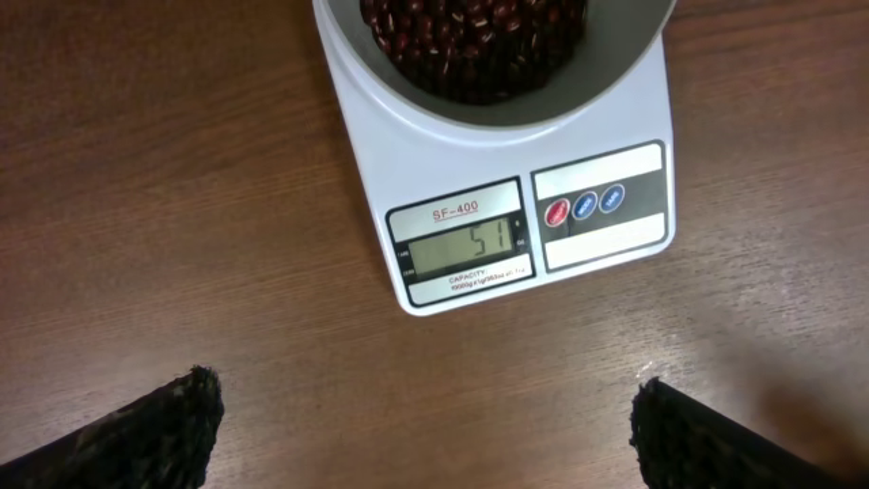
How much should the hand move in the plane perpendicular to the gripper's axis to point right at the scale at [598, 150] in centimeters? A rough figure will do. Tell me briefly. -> About 8 centimeters right and 2 centimeters up.
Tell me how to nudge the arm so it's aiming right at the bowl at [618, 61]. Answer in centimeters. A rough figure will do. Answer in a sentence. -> Move 6 centimeters right and 6 centimeters up to align with the bowl at [618, 61].
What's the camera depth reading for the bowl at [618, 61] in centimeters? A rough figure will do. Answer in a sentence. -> The bowl at [618, 61] sits about 15 centimeters away.
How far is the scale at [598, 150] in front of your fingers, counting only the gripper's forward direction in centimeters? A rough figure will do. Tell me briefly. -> About 14 centimeters.
